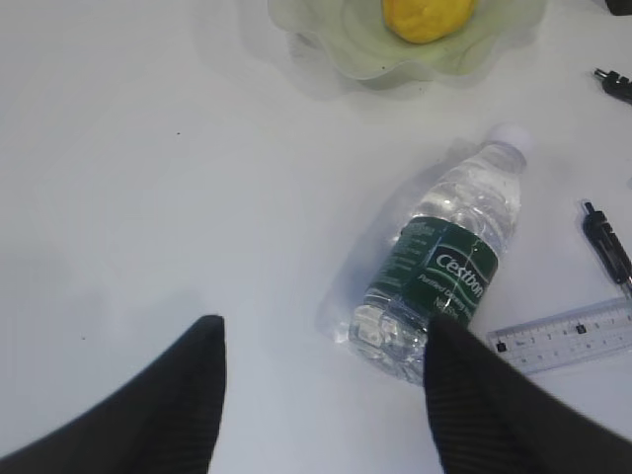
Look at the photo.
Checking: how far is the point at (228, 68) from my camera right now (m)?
Estimated at 0.406 m.
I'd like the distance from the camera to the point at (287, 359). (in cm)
The depth is 31.0 cm.
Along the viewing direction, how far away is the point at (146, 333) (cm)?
Roughly 32.0 cm.
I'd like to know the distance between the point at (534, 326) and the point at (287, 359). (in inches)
Just about 6.3 in.
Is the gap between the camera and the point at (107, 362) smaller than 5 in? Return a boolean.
False
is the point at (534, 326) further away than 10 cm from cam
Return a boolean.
True
